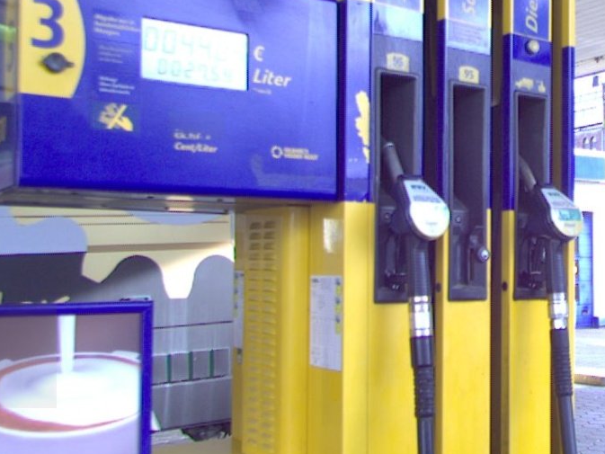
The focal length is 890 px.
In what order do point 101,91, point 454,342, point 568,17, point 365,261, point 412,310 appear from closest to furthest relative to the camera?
point 101,91 < point 568,17 < point 454,342 < point 412,310 < point 365,261

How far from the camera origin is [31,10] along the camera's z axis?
1442 mm

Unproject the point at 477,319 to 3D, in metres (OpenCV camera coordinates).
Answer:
(2.03, 1.04, 10.25)

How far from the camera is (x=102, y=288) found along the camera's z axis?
536 cm

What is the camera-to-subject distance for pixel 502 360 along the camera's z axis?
10.3 metres

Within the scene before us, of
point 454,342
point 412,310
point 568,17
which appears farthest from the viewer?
point 412,310

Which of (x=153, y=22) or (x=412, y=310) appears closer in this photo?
(x=153, y=22)

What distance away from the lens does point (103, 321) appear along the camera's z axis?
5.33 meters

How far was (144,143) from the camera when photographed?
130 centimetres

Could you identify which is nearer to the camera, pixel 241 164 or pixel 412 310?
pixel 241 164

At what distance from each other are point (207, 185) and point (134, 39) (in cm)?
29

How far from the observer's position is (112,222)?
209 inches

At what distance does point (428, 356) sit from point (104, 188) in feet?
45.9

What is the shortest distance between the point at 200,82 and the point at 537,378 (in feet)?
31.5

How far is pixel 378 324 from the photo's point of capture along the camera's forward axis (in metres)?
20.7

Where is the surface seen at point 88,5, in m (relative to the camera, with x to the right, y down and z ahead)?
(-0.31, -0.32, 1.47)

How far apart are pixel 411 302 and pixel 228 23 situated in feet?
62.5

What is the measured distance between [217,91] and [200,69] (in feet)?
0.75

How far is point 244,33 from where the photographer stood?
145cm

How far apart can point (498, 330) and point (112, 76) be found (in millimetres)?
9232

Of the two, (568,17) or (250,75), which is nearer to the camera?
(250,75)

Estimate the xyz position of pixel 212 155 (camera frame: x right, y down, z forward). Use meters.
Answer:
(-0.12, -0.10, 1.34)

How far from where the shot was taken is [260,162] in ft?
4.48
